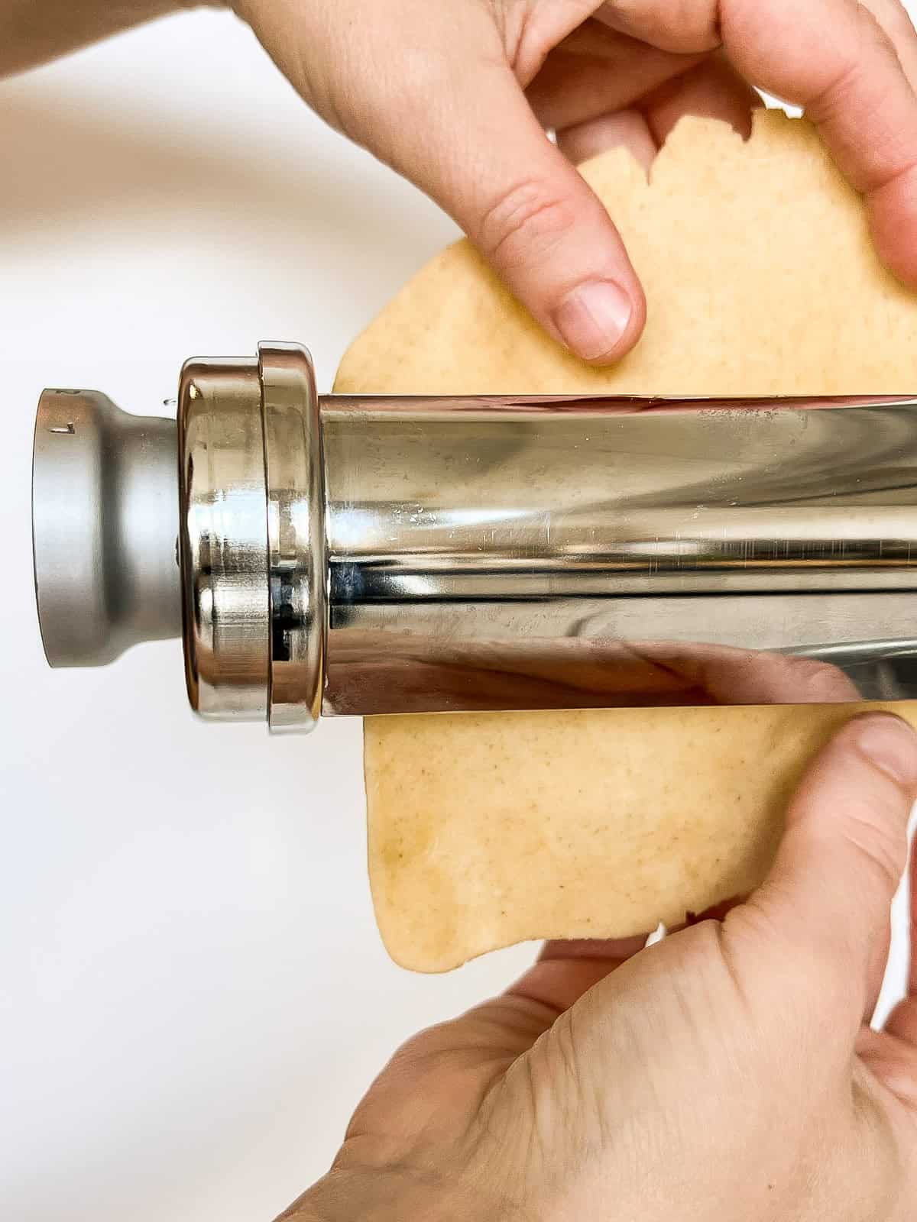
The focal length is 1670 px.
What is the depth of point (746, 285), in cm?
36.5
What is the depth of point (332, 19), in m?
0.36
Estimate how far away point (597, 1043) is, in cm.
33.6
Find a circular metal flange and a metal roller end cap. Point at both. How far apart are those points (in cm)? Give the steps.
Circular metal flange: at (295, 535), depth ≈ 30.0 cm
Metal roller end cap: at (103, 527), depth ≈ 30.1 cm
Difference across the image ≈ 3.5 cm
Depth difference = 30.1 − 30.0 = 0.1 cm
Total distance = √(difference across the image² + depth difference²) = √(3.5² + 0.1²) = 3.5 cm
